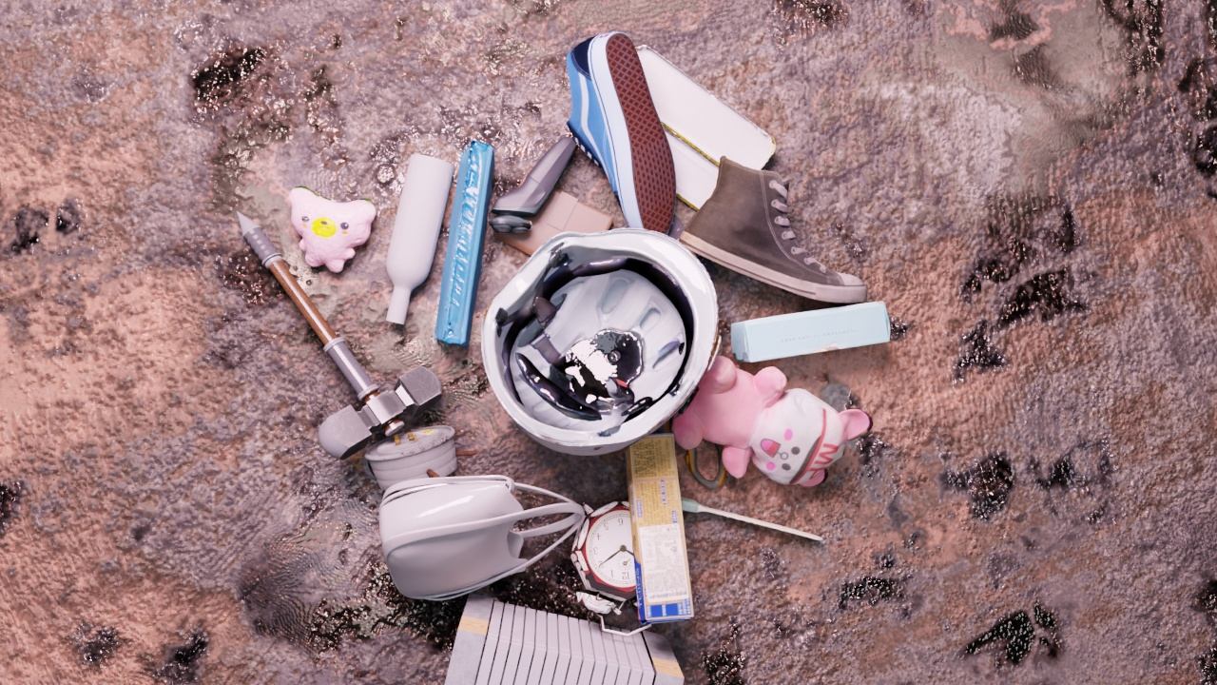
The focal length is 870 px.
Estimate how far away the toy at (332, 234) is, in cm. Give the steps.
Edges: (290, 216), (376, 216)
True size across the line of sight ~ 10.0 cm
Size in pixels = 376 - 290 = 86 px
Distance = focal length * true size / size in pixels = 870 * 10.0 / 86 = 101.2 cm
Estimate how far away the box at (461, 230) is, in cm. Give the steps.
Edges: (480, 142), (451, 344)
True size across the line of sight ~ 23.7 cm
Size in pixels = sqrt((480 - 451)**2 + (344 - 142)**2) = 204 px
Distance = focal length * true size / size in pixels = 870 * 23.7 / 204 = 101.1 cm
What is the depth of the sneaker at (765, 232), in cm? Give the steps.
Edges: (694, 214), (866, 296)
True size across the line of sight ~ 22.5 cm
Size in pixels = sqrt((866 - 694)**2 + (296 - 214)**2) = 191 px
Distance = focal length * true size / size in pixels = 870 * 22.5 / 191 = 102.5 cm
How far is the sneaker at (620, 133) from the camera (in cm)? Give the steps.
Edges: (593, 36), (659, 232)
True size across the line of sight ~ 24.4 cm
Size in pixels = sqrt((659 - 593)**2 + (232 - 36)**2) = 207 px
Distance = focal length * true size / size in pixels = 870 * 24.4 / 207 = 102.6 cm
